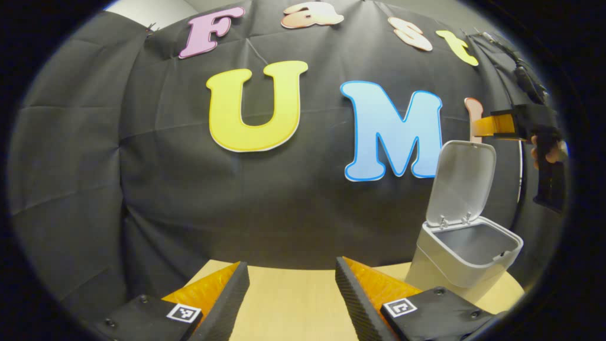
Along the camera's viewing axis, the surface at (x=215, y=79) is 554 millimeters out.
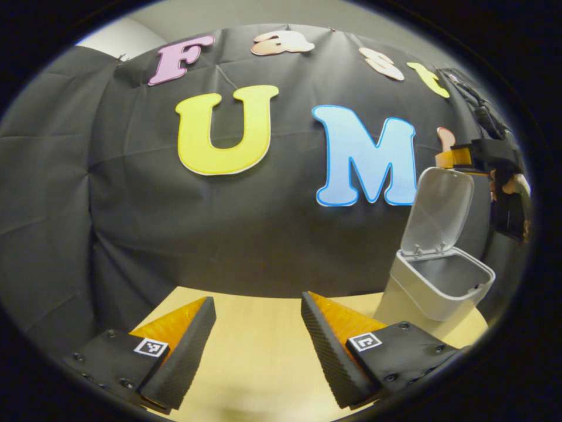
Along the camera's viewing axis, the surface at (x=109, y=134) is 486 millimeters out.
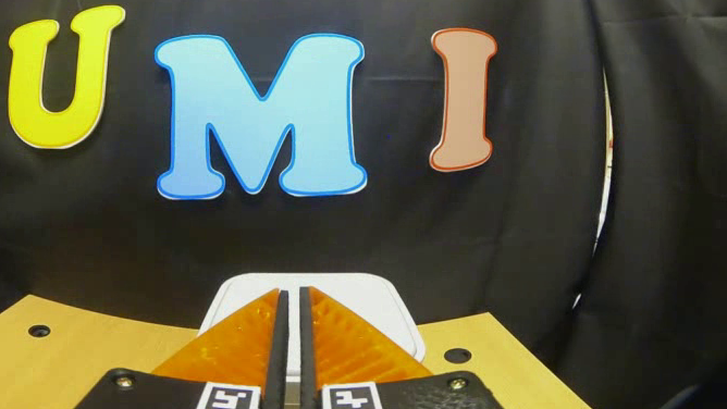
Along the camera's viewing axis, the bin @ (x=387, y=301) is 361 millimeters out.
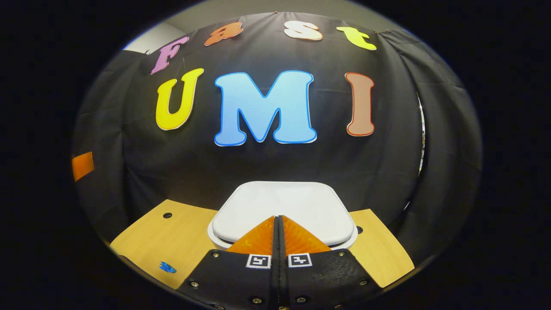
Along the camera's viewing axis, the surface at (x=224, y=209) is 185 millimeters out.
